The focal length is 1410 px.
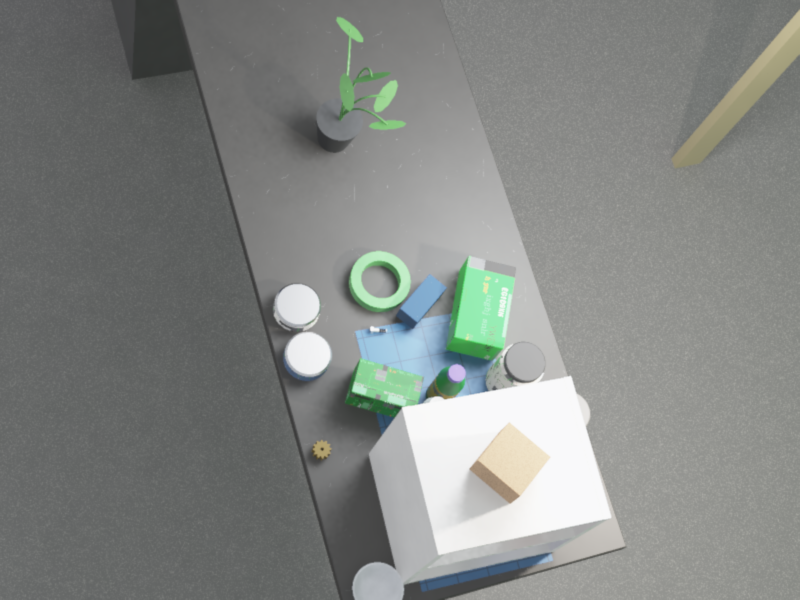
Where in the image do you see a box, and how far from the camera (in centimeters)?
(481, 308), 258.3 centimeters

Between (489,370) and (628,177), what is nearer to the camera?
(489,370)

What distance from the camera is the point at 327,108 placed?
2657mm

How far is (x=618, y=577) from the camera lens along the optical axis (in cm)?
348.7

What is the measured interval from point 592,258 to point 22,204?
1488 mm

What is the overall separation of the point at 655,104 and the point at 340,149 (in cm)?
155.9

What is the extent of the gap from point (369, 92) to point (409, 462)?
2.795 feet

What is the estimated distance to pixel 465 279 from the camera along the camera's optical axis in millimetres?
2596

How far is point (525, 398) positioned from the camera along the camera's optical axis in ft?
7.519

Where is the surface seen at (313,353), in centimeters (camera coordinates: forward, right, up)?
(253.1, -15.5, -9.6)

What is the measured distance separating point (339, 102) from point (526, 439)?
0.813m

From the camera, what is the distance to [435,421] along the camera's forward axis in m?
2.248

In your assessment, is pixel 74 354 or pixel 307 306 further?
pixel 74 354

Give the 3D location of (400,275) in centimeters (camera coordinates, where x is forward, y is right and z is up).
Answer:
(262.9, 0.1, 4.6)

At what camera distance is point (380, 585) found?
2442mm

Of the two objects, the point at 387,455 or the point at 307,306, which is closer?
the point at 387,455

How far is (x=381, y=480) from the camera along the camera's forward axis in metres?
2.461

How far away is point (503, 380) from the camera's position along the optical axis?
252.2cm
